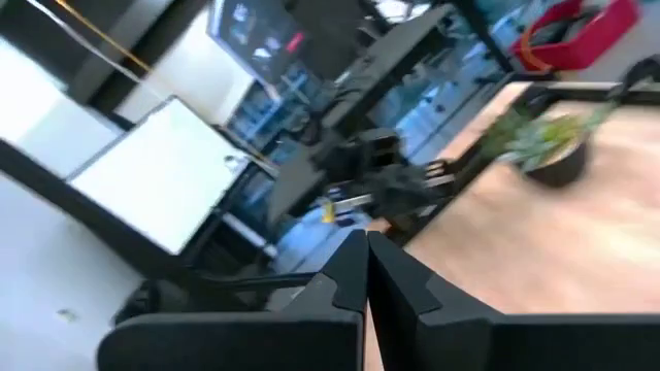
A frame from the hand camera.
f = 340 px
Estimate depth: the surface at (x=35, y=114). Maybe 2.62 m.
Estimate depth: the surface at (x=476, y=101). Maybe 2.76 m.
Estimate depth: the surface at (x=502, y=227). Maybe 0.52 m.
